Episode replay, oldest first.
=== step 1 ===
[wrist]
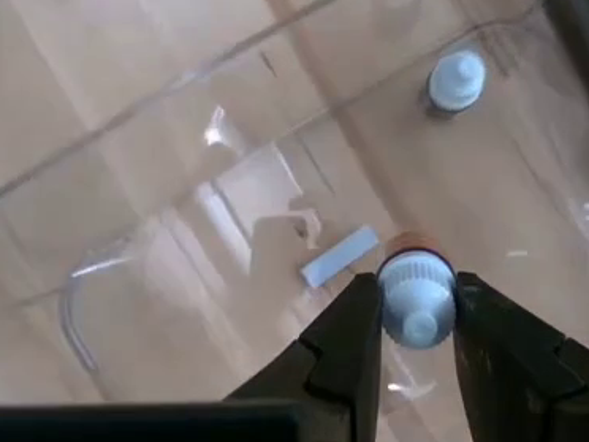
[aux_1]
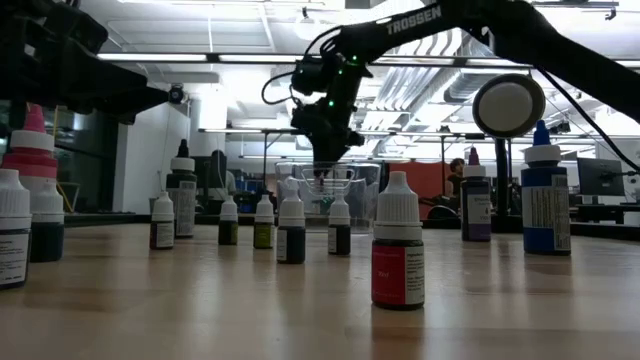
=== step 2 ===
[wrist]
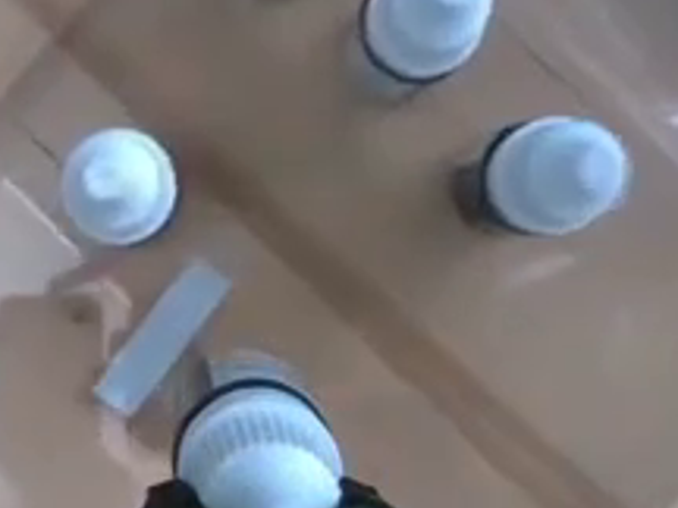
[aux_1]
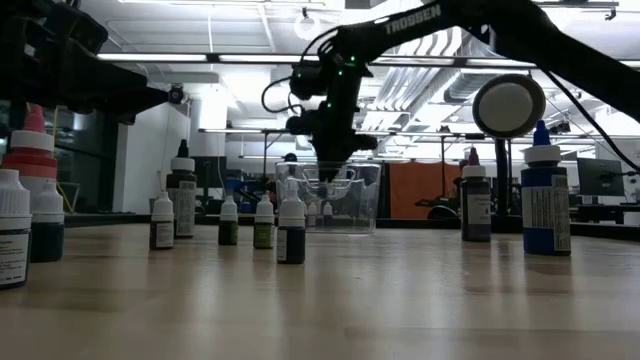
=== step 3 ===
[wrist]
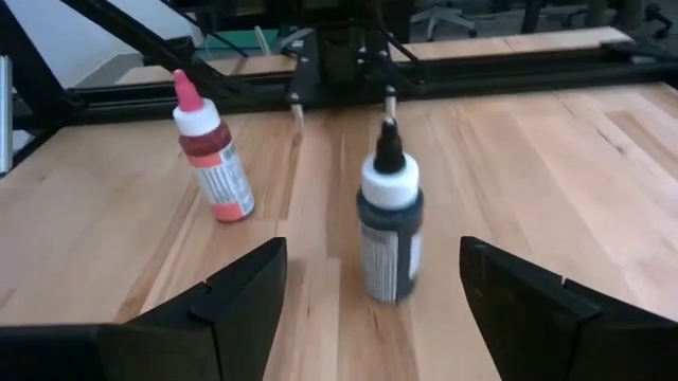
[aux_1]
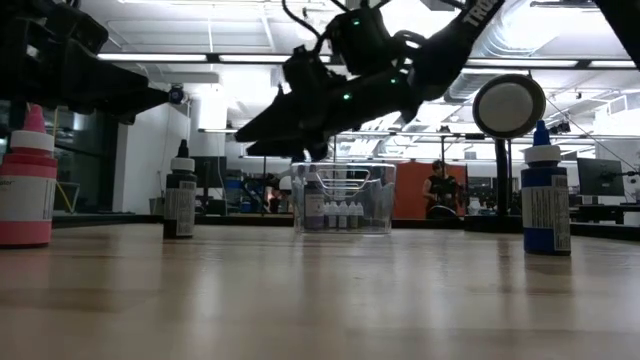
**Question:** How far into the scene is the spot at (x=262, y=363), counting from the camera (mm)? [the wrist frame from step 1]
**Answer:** 215 mm

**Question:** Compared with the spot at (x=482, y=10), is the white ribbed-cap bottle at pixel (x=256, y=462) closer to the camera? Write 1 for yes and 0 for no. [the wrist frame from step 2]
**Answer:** 1

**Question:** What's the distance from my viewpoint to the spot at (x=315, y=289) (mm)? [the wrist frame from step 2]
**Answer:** 194 mm

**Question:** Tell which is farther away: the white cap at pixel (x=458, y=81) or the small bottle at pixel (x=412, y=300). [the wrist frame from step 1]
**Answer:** the white cap

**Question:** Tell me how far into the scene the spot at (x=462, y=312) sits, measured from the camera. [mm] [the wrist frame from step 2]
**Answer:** 197 mm

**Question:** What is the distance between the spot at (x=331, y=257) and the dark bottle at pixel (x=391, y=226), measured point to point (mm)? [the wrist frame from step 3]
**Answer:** 89 mm

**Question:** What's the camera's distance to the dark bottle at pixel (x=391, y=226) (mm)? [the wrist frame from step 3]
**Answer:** 166 mm

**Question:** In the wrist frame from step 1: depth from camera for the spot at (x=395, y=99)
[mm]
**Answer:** 199 mm

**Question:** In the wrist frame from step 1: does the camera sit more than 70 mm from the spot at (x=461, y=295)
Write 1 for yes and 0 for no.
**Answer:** 1

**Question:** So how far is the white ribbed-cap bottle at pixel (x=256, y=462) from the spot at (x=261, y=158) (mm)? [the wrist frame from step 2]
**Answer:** 101 mm

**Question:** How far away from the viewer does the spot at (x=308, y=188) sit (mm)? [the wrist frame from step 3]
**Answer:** 301 mm

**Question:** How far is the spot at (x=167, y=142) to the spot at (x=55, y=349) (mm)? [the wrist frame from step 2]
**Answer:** 45 mm

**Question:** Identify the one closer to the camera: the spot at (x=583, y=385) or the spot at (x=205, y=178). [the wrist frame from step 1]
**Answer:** the spot at (x=583, y=385)

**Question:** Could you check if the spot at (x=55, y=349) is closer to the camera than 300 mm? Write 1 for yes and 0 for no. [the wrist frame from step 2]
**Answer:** 1

